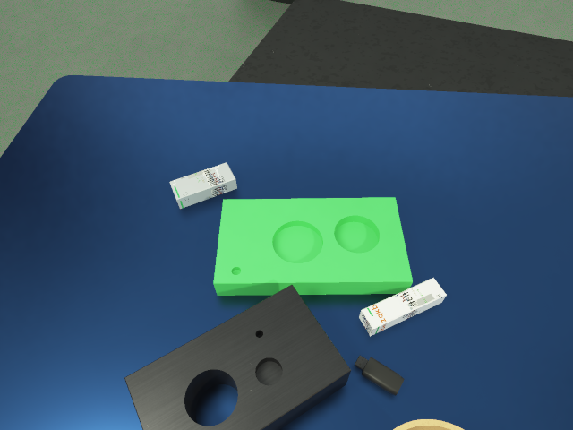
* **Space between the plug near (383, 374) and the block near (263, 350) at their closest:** 12 mm
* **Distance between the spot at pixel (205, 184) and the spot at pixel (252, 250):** 88 mm
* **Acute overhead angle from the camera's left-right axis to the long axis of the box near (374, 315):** 24°
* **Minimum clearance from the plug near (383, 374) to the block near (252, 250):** 49 mm
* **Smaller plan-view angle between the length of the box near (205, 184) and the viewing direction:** 66°
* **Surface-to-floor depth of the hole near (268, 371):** 7 mm
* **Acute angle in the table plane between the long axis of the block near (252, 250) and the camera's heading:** 89°
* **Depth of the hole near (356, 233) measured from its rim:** 9 mm
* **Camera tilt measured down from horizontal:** 53°
